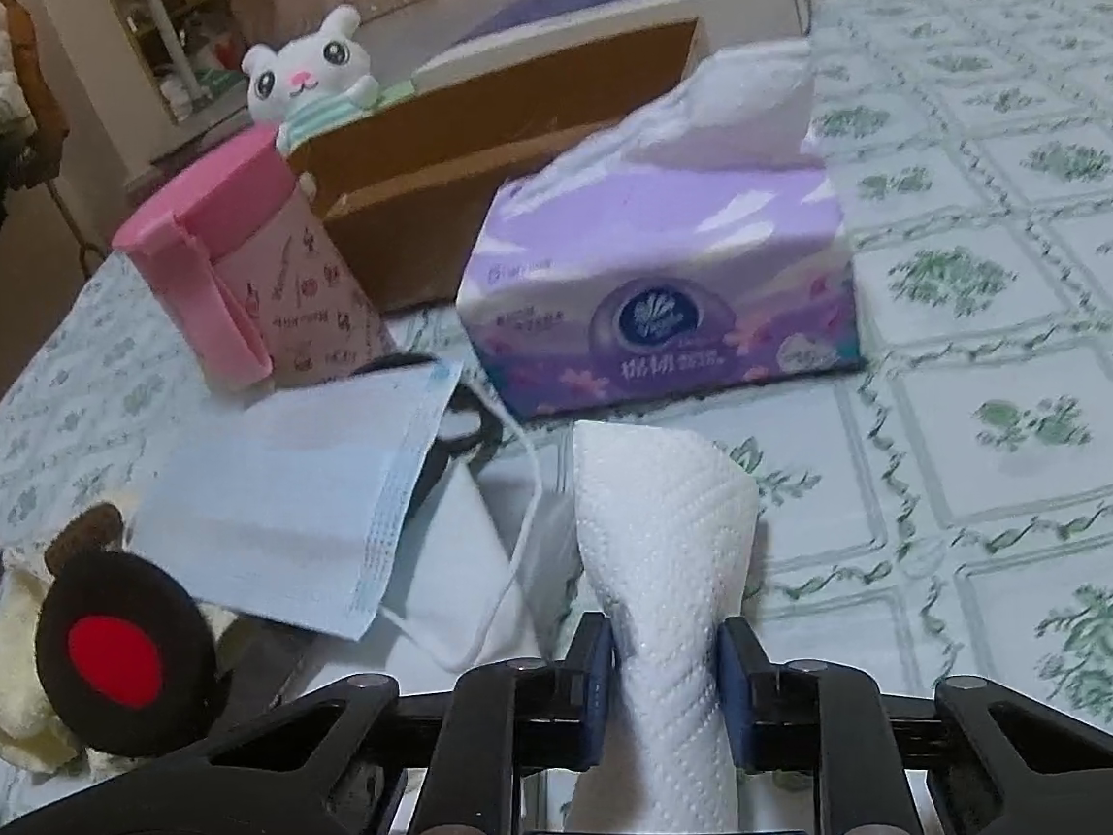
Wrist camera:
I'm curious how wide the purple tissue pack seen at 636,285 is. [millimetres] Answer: 83 mm wide.
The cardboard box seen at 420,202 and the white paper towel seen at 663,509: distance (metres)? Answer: roughly 0.238 m
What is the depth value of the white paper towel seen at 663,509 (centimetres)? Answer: Maybe 16.0 cm.
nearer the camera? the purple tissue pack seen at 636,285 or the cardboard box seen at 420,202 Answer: I'd say the purple tissue pack.
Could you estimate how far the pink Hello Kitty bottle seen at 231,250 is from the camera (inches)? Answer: The camera is 9.7 in from the pink Hello Kitty bottle seen at 231,250.
